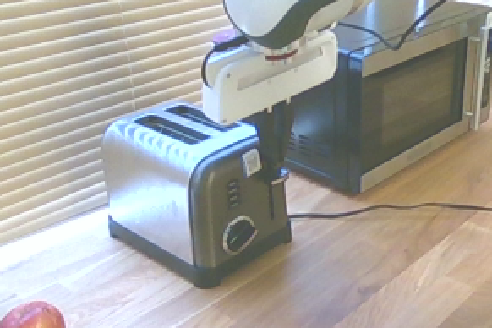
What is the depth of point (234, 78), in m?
0.785
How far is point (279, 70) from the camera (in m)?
0.838
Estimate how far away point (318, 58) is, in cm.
87.7
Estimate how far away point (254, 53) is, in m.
0.796
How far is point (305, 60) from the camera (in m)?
0.864
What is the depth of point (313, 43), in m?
0.842
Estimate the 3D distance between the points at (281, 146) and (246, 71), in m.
0.148
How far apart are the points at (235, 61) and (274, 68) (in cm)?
6.5
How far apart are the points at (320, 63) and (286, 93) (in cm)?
6.4
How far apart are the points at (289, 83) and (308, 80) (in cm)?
3.3
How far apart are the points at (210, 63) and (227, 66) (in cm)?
1.9
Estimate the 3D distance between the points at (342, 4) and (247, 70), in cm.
16.1
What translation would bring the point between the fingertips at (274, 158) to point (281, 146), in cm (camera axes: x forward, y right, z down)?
-0.7, 1.0, -1.6
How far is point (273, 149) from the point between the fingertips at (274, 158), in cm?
2.9
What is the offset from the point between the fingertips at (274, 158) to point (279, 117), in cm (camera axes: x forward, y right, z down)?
-3.1, 1.0, -5.2
